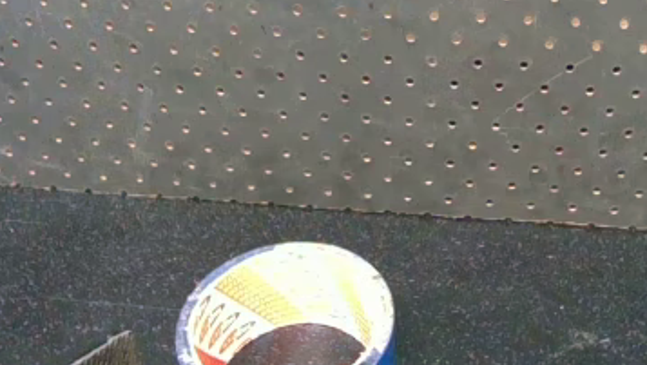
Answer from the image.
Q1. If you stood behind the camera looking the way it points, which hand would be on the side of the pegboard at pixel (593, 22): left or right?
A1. right

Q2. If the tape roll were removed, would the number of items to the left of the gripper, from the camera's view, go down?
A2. yes

